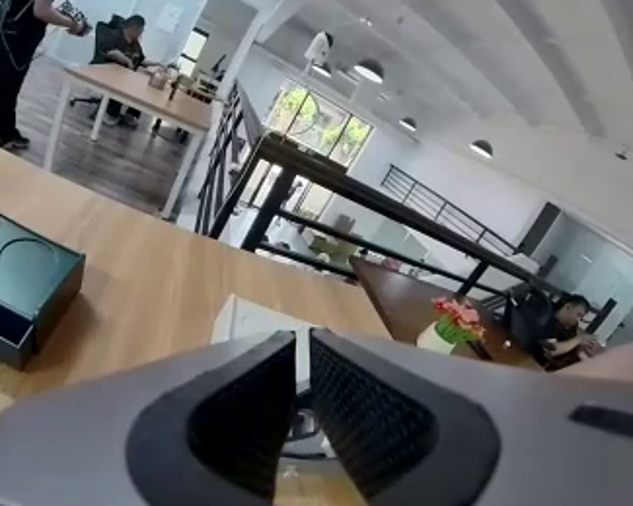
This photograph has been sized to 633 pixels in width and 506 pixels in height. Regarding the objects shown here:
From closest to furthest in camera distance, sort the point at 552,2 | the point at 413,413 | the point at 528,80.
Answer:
the point at 413,413 < the point at 552,2 < the point at 528,80

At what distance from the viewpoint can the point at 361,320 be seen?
0.863 m

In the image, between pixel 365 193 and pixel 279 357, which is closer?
pixel 279 357

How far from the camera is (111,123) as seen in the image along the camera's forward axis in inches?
107.19

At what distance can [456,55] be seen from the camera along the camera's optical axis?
13.426ft

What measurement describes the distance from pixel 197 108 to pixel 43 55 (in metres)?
4.184

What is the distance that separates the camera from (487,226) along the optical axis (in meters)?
5.821

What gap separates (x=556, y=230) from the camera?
503.7 centimetres

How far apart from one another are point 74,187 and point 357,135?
6514mm

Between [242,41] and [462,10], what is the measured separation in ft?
12.067

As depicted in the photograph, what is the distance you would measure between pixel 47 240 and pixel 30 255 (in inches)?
1.62

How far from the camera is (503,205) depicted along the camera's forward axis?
5566 millimetres

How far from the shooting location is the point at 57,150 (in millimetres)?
1787

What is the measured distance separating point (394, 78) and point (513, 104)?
8.816ft

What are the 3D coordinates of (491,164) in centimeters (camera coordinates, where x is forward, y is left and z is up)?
(554.2, -374.6, 171.6)

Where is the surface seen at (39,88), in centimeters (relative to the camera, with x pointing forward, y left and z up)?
(227.9, 332.2, 175.6)

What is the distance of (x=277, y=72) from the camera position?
18.528 ft

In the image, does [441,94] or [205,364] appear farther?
[441,94]

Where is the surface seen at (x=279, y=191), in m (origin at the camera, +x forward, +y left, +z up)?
(1.099, 0.142, 0.232)

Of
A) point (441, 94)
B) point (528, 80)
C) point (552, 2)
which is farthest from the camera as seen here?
point (441, 94)

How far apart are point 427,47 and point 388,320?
5.489m

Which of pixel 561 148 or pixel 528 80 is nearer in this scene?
pixel 528 80

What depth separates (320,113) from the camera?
19.647 feet
